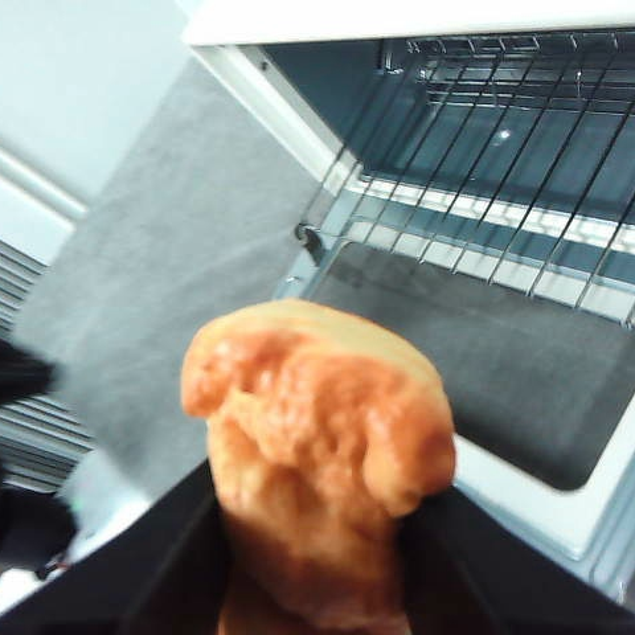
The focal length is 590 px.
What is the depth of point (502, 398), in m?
0.354
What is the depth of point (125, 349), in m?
0.615
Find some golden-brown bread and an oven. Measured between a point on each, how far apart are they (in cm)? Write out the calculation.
Golden-brown bread: pixel (327, 410), depth ≈ 8.4 cm
Oven: pixel (515, 211), depth ≈ 36.2 cm
Difference across the image ≈ 14.4 cm
Depth difference = 36.2 - 8.4 = 27.8 cm
Total distance = sqrt(difference across the image^2 + depth difference^2) = sqrt(14.4^2 + 27.8^2) = 31.3 cm
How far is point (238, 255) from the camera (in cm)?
57.1
